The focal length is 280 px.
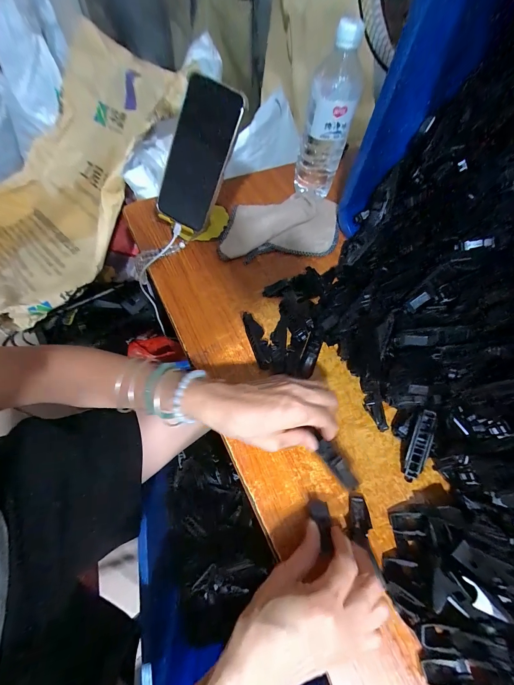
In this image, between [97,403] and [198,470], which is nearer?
[97,403]

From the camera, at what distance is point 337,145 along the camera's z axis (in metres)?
0.43

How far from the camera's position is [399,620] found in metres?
0.25

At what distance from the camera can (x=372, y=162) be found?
0.39 metres

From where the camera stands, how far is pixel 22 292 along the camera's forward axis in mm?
640

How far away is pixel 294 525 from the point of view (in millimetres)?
280

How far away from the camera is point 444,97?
0.37m

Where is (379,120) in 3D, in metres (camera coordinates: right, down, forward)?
(0.149, -0.270, 0.343)

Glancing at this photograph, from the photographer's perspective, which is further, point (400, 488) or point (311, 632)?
point (400, 488)

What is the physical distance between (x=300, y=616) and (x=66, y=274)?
30.14 inches

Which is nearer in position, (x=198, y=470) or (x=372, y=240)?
(x=372, y=240)

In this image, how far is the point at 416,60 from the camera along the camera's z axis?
0.29 metres

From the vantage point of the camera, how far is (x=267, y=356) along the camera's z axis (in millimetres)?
358

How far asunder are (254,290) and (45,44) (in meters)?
0.96

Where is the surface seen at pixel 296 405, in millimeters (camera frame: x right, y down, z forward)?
(34, 55, 245)

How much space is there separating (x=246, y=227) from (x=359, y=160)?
0.18 m

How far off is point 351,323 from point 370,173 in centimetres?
22.9

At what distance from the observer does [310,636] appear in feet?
0.63

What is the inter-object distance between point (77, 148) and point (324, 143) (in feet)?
2.55

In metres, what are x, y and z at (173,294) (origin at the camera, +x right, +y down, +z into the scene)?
(-0.118, -0.068, 0.401)

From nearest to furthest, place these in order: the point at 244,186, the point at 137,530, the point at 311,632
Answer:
1. the point at 311,632
2. the point at 137,530
3. the point at 244,186

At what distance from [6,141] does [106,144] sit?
1.380 feet

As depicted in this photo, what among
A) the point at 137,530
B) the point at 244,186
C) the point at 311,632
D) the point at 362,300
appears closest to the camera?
the point at 311,632
